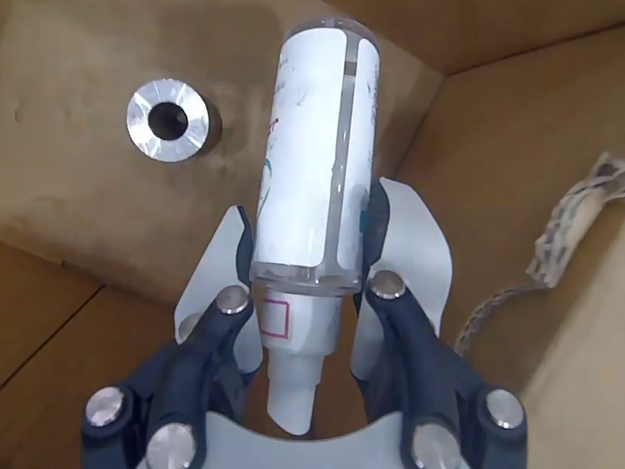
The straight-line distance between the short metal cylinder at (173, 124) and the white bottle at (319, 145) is 12.3 cm.
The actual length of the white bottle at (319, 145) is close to 13.1 cm.
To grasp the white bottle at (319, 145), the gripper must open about 3.3 cm.
